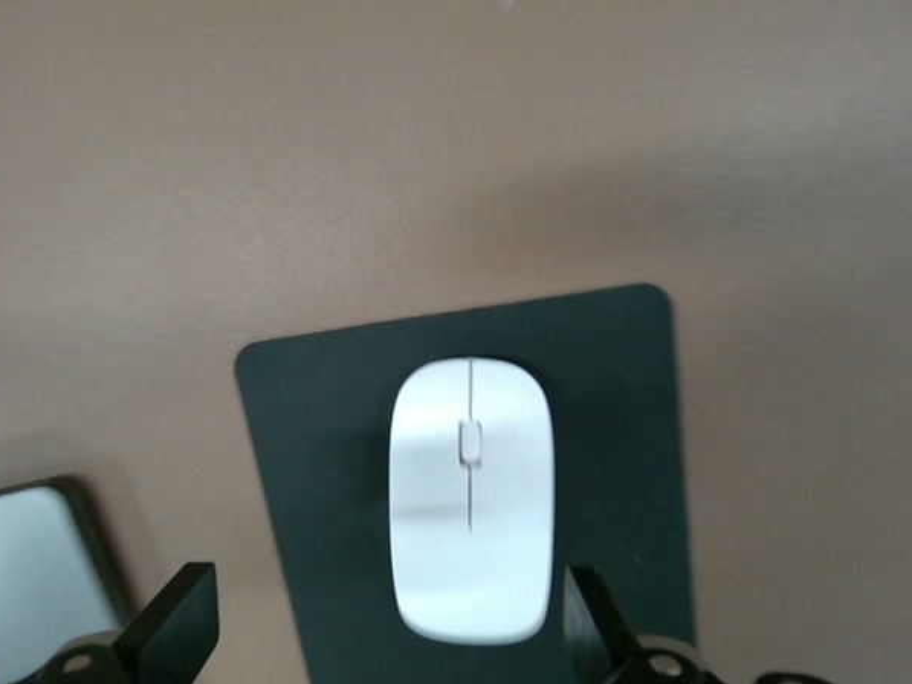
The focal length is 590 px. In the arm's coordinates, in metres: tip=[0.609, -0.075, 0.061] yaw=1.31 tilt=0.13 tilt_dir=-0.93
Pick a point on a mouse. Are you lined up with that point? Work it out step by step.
Mouse: pixel (472, 464)
Going straight down, the gripper lands at: (407, 530)
Offset right in the image ≈ 0.023 m
Offset up in the image ≈ 0.025 m
Image right, in the arm's axes = (cos(yaw), sin(yaw)) = (cos(1.31), sin(1.31)) = (0.258, 0.966)
Image up, in the arm's axes = (-sin(yaw), cos(yaw)) = (-0.966, 0.258)
Move = offset right × image right + offset up × image up = 0.023 × (0.258, 0.966) + 0.025 × (-0.966, 0.258) = (-0.018, 0.029) m
New position = tip + move = (0.609, -0.075) + (-0.018, 0.029) = (0.591, -0.046) m
Distance to move = √((-0.018)² + 0.029²) = 0.034 m
Lined up (within 0.02 m)? 0.034 ≥ 0.02, so no
